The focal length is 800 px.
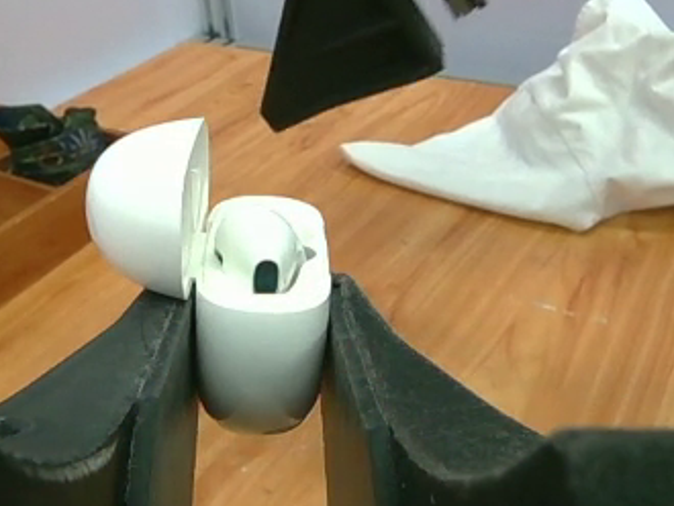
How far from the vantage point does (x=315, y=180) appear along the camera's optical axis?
615 millimetres

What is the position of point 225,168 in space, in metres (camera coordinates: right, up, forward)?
(-0.091, 0.069, 0.641)

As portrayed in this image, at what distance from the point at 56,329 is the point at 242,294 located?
15.78 inches

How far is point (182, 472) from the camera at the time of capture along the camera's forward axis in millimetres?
107

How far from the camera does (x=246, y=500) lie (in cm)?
37.1

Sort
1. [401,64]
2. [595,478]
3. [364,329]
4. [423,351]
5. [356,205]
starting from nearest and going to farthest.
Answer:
[595,478], [364,329], [401,64], [423,351], [356,205]

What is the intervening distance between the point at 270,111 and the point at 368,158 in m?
0.301

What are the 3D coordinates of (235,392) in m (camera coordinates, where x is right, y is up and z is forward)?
(-0.015, -0.020, 0.115)

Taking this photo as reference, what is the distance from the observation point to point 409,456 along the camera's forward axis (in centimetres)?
6.6

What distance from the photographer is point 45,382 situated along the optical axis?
0.088 metres

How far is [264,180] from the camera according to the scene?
0.620 meters

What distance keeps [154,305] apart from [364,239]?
428mm

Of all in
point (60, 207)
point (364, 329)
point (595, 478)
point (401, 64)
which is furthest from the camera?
point (60, 207)

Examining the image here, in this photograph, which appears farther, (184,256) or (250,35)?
(250,35)

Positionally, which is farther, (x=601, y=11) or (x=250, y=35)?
(x=250, y=35)

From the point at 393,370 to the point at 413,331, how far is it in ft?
1.212

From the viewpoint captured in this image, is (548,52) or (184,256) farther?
(548,52)

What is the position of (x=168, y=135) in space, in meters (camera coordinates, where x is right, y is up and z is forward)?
(-0.027, 0.019, 0.123)

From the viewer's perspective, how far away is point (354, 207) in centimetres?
57.8

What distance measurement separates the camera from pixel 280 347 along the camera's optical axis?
0.112 meters

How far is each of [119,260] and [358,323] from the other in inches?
1.41

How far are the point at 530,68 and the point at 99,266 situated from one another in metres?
0.497

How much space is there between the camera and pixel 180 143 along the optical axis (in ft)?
0.397
